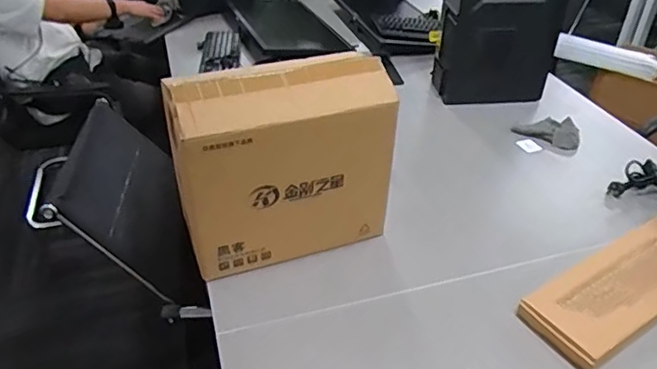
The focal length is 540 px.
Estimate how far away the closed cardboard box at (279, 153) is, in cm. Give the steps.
Endpoints: (173, 166), (397, 128)
True size ≈ 42.4 cm
Size in pixels = sqrt((397 - 173)^2 + (166 - 128)^2) = 227 px
Depth = focal length * true size / size in pixels = 540 * 42.4 / 227 = 100.9 cm
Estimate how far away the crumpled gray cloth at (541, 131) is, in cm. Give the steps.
Endpoints: (512, 126), (576, 150)
True size ≈ 18.4 cm
Size in pixels = sqrt((576 - 512)^2 + (150 - 126)^2) = 68 px
Depth = focal length * true size / size in pixels = 540 * 18.4 / 68 = 146.1 cm
